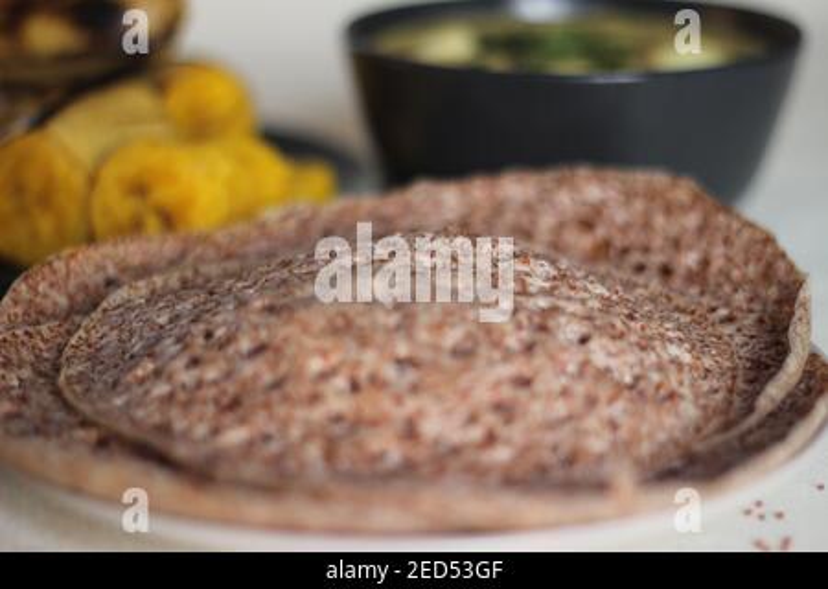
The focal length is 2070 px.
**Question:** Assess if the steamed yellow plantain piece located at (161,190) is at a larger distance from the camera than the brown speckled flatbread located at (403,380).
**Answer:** Yes

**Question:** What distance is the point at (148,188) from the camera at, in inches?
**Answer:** 26.7 inches

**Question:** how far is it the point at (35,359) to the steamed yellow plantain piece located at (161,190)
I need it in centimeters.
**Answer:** 13.5 centimeters

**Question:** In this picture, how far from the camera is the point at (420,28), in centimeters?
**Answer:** 81.9 centimeters

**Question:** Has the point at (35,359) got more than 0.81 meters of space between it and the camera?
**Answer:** No

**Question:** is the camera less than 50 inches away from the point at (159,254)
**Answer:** Yes

